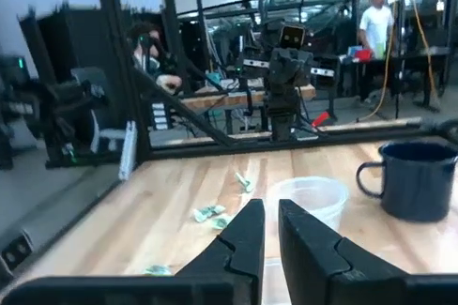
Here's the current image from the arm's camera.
Prompt: How far ahead, along the approach direction, is the handle from the gripper fingers?
(A) 1.100 m
(B) 0.324 m
(C) 2.028 m
(D) 0.597 m
Response: B

Prompt: side-to-side offset of the handle from fingertips
(A) left 0.170 m
(B) right 0.170 m
Response: B

